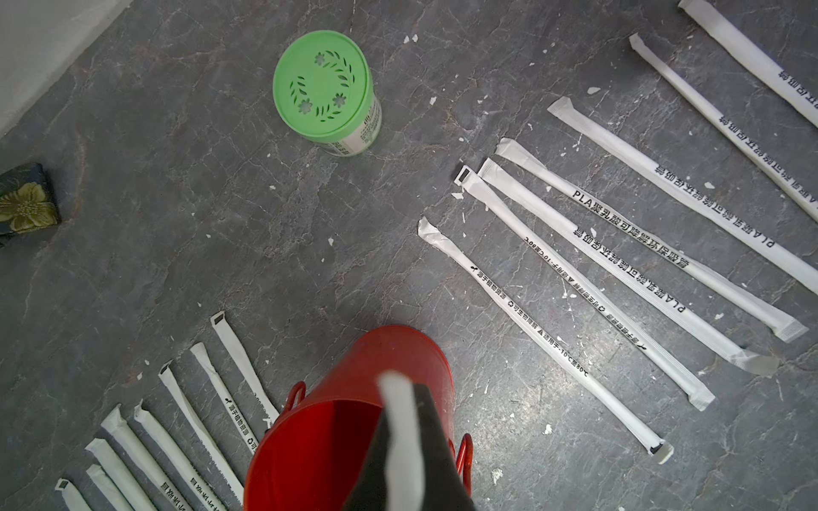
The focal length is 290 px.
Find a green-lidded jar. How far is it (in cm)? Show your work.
Position in the image: (328, 105)
Opposite edges: (277, 109), (372, 82)
Size in pixels = √((372 − 277)² + (109 − 82)²) = 99 px
Physical size ≈ 6.8 cm
Depth = focal length × physical size / size in pixels = 290 × 6.8 / 99 = 19.9 cm
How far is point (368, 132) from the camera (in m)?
0.218
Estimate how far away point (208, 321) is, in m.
0.255
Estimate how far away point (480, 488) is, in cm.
22.1
